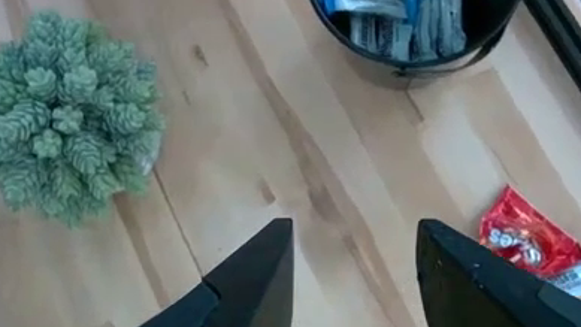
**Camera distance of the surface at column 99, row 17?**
~474 millimeters

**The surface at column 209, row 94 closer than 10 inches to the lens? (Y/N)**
N

